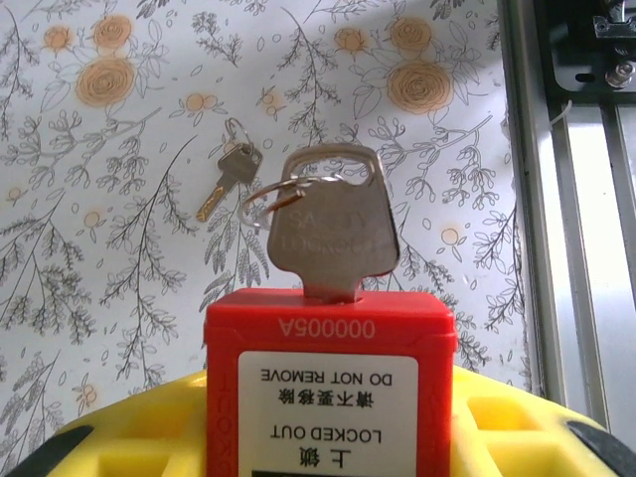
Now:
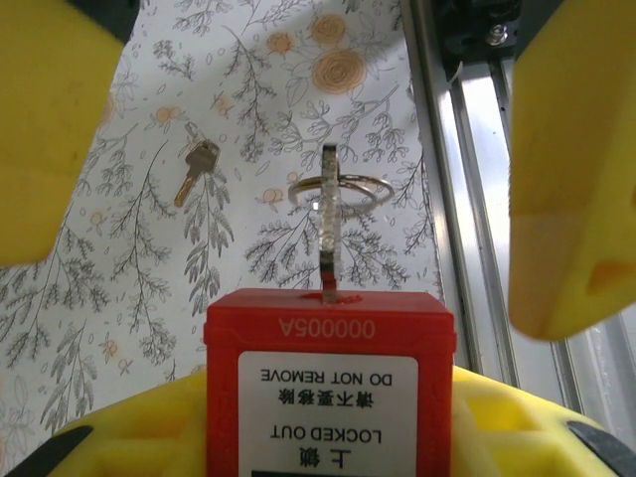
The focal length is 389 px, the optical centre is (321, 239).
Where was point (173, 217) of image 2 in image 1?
[193, 233]
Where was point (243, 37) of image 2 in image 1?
[306, 25]
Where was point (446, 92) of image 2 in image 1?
[547, 134]
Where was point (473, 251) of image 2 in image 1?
[570, 338]
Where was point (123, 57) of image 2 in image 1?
[153, 23]
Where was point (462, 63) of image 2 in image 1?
[571, 102]
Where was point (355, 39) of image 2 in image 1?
[442, 51]
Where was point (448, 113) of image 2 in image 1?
[548, 160]
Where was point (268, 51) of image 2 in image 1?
[336, 47]
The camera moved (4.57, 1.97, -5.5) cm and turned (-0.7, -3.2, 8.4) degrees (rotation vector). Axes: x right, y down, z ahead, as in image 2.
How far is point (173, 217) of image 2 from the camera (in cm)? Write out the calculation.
In image 1: (193, 233)
Lens distortion: small
Corrected for the turn = (193, 233) rotated by (0.7, 3.2, -8.4) degrees = (217, 245)
Shift in x = 217 − 173 = 44 px
Pixels from centre = 217 − 321 = -104 px
Depth = (focal length × move right − pixels from centre × move ahead) / shift = (389 × 4.57 − (-104) × (-5.5)) / 44 = (1777.73 − 572) / 44 = 1205.73 / 44 = 27.4 cm
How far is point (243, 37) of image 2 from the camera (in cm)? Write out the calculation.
In image 1: (306, 25)
Lens distortion: small
Corrected for the turn = (306, 25) rotated by (0.7, 3.2, -8.4) degrees = (296, 22)
Shift in x = 296 − 243 = 53 px
Pixels from centre = 296 − 321 = -25 px
Depth = (focal length × move right − pixels from centre × move ahead) / shift = (389 × 4.57 − (-25) × (-5.5)) / 53 = (1777.73 − 137.5) / 53 = 1640.23 / 53 = 30.9 cm
